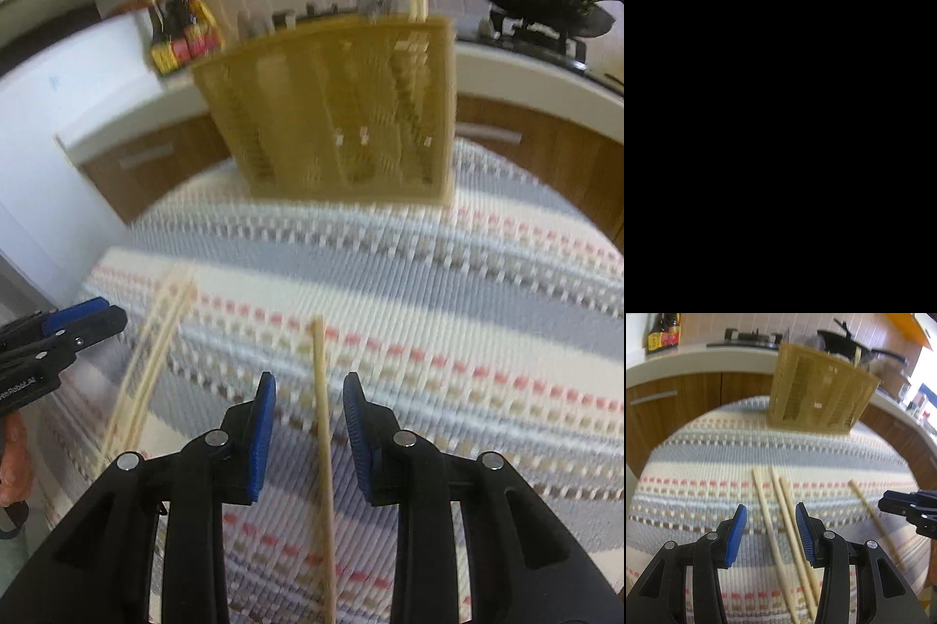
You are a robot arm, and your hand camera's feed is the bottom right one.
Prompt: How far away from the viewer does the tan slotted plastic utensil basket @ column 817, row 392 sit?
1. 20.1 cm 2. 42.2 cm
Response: 1

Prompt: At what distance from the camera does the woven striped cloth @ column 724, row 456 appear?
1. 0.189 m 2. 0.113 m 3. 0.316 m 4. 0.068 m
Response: 1

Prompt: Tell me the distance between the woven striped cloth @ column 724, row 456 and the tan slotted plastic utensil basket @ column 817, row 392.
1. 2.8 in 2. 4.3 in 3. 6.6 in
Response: 3

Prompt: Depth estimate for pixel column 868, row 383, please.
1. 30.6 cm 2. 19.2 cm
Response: 2

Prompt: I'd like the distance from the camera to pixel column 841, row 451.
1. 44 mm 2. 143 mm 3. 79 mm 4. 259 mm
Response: 4

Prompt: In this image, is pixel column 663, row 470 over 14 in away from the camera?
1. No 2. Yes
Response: 1

